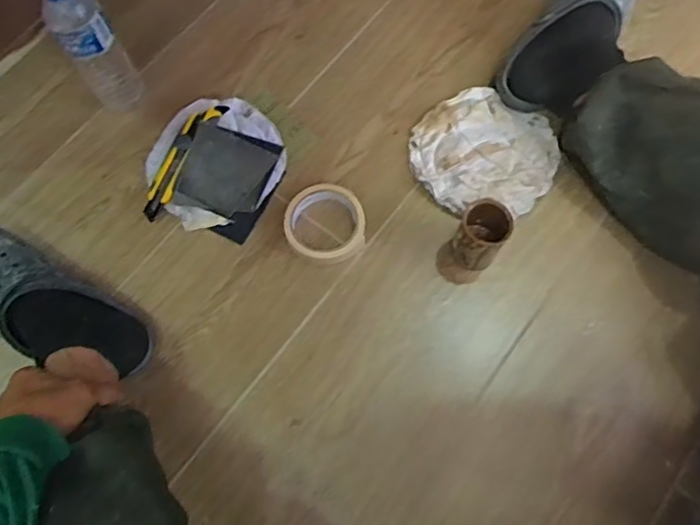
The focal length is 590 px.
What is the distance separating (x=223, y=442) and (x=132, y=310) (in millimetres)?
176

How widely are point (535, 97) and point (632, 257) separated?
0.726ft

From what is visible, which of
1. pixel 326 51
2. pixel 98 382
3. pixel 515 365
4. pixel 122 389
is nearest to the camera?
pixel 98 382

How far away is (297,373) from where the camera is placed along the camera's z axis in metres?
0.66

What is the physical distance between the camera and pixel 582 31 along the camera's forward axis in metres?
0.70

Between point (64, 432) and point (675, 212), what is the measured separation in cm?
61.1

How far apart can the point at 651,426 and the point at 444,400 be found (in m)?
0.22

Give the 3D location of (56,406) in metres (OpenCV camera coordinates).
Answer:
(-0.228, 0.112, 0.448)

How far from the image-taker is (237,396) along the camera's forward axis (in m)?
0.65

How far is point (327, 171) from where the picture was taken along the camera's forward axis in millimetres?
742

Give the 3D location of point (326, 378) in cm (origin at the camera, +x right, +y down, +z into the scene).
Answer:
(-2.6, 12.8, 65.1)

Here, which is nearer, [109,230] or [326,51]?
[109,230]

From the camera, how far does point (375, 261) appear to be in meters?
0.70

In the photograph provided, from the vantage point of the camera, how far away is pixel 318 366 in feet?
2.15

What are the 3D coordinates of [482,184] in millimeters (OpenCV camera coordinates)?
(159, -93, 711)

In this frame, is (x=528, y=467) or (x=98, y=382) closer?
(x=98, y=382)

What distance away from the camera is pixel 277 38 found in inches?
32.36

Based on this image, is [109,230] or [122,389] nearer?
[122,389]

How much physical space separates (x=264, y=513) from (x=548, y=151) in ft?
1.74

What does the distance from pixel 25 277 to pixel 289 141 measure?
0.34m

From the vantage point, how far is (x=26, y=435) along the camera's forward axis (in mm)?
411

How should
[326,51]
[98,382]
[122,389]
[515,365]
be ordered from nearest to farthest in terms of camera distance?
[98,382] → [122,389] → [515,365] → [326,51]

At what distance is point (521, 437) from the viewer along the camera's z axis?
63.6cm
